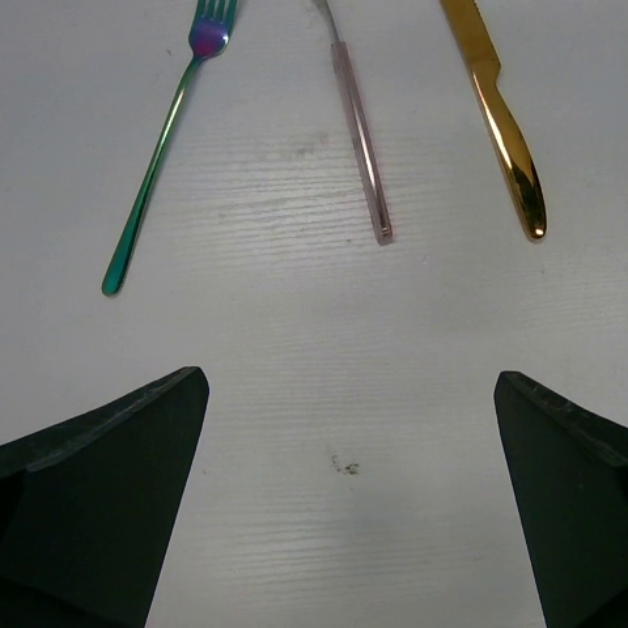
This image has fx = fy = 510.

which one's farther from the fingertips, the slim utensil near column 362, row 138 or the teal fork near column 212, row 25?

teal fork

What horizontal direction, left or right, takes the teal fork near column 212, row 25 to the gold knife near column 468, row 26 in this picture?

right

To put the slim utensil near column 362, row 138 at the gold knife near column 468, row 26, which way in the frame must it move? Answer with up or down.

up

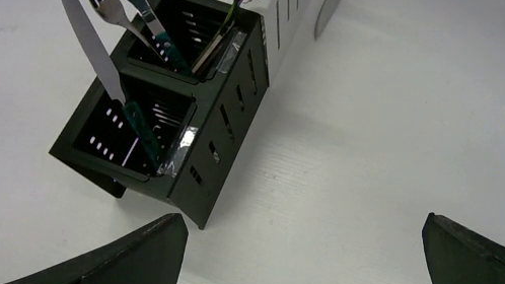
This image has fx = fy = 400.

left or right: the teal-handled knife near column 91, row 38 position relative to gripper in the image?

left

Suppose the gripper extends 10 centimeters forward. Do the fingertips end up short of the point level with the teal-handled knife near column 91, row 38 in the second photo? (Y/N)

Y.

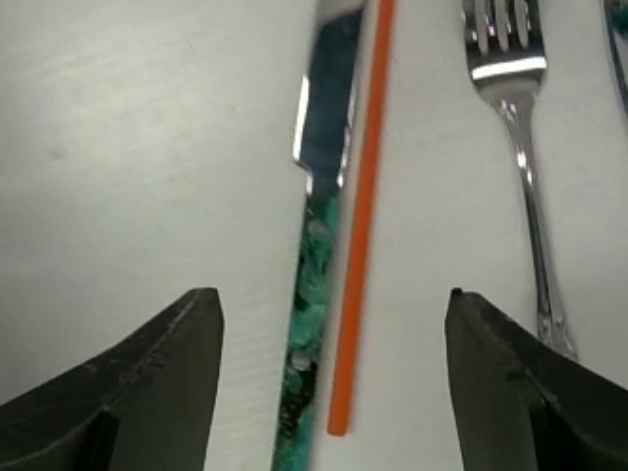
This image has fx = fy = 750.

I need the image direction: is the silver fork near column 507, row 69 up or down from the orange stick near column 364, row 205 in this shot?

up

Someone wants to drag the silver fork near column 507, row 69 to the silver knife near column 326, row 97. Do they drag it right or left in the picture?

left

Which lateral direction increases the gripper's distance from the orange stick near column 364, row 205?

left

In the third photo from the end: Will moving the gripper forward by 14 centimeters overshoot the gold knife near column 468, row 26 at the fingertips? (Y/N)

N.

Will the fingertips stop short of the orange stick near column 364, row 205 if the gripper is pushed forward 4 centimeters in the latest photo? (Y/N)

Y.

